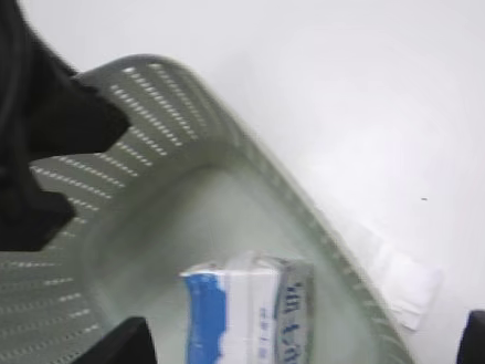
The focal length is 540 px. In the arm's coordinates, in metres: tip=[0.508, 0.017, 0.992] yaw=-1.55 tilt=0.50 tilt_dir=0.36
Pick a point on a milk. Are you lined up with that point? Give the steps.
Milk: at (246, 348)
Spot straight below the gripper: (366, 299)
Error right in the picture ≈ -0.050 m
Error up in the picture ≈ -0.017 m
Picture right, in the arm's axes = (cos(yaw), sin(yaw)) = (cos(-1.55), sin(-1.55)) = (0.021, -1.000)
Picture up, in the arm's axes = (-sin(yaw), cos(yaw)) = (1.000, 0.021)
Move = error right · picture right + error up · picture up = -0.050 · (0.021, -1.000) + (-0.017) · (1.000, 0.021) = (-0.018, 0.050) m
Target = tip + move = (0.508, 0.017) + (-0.018, 0.050) = (0.490, 0.067) m
Length of the move = √((-0.018)² + 0.050²) = 0.053 m
Lined up (within 0.02 m)? 0.053 ≥ 0.02, so no
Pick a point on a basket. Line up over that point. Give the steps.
Basket: at (324, 282)
Spot straight below the gripper: (366, 299)
Error right in the picture ≈ -0.027 m
Error up in the picture ≈ 0.011 m
Picture right, in the arm's axes = (cos(yaw), sin(yaw)) = (cos(-1.55), sin(-1.55)) = (0.021, -1.000)
Picture up, in the arm's axes = (-sin(yaw), cos(yaw)) = (1.000, 0.021)
Move = error right · picture right + error up · picture up = -0.027 · (0.021, -1.000) + 0.011 · (1.000, 0.021) = (0.010, 0.027) m
Target = tip + move = (0.508, 0.017) + (0.010, 0.027) = (0.518, 0.044) m
Length of the move = √(0.010² + 0.027²) = 0.029 m
Already lined up (within 0.02 m)? 0.029 ≥ 0.02, so no
